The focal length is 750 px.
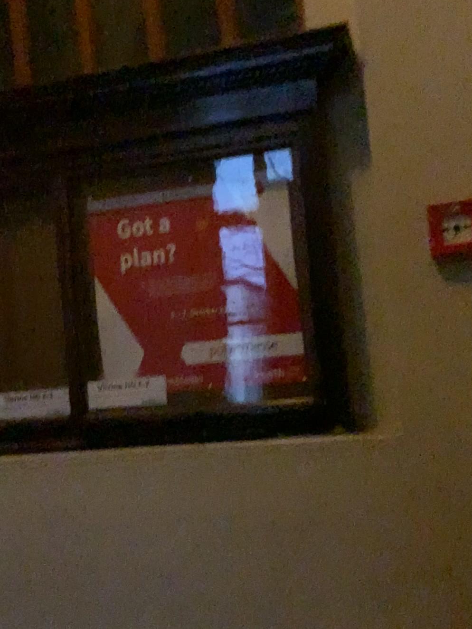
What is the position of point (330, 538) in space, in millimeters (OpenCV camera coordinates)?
(255, 606, 2061)

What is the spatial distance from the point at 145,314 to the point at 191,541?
68cm

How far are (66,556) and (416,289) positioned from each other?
127 cm

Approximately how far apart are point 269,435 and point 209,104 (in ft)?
3.11

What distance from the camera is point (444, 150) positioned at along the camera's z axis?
77.4 inches

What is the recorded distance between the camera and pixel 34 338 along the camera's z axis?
2363mm

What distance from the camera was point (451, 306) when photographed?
197cm

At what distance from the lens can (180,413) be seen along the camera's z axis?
7.21 ft

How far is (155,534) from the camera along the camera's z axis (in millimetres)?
2173

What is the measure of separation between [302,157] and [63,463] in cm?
114

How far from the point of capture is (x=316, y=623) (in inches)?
81.8

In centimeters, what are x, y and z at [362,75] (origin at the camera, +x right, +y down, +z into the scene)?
(34, -64, 204)

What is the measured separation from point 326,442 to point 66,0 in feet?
5.83

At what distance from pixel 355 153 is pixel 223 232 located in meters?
0.44

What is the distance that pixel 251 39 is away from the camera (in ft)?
7.51

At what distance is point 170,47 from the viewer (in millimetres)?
2503

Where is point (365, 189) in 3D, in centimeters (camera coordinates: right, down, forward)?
(35, -34, 205)

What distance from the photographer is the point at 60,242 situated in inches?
89.2
